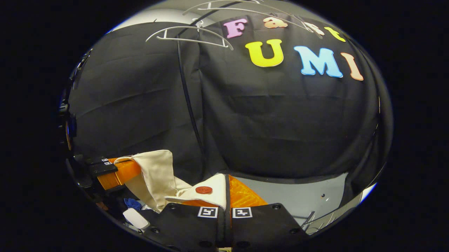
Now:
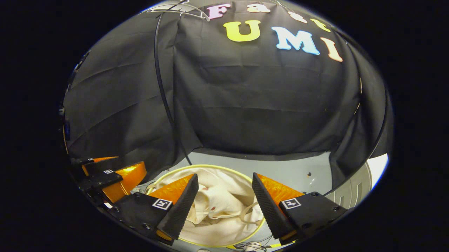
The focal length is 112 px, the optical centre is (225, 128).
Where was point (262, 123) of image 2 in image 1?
[286, 151]
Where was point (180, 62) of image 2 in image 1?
[208, 89]
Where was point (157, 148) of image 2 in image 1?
[186, 169]
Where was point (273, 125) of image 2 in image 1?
[296, 153]
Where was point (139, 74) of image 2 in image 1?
[168, 102]
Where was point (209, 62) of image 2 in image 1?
[236, 91]
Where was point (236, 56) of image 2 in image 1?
[262, 85]
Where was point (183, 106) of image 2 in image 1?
[212, 132]
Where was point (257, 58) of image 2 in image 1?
[282, 87]
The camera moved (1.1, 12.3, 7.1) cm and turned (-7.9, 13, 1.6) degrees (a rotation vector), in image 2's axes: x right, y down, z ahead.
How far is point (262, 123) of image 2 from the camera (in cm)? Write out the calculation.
Match in image 1: (286, 151)
Lens distortion: too large to triangulate
Depth ≈ 81.0 cm
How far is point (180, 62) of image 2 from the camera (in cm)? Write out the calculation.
Match in image 1: (208, 89)
Lens distortion: too large to triangulate
Depth ≈ 71.7 cm
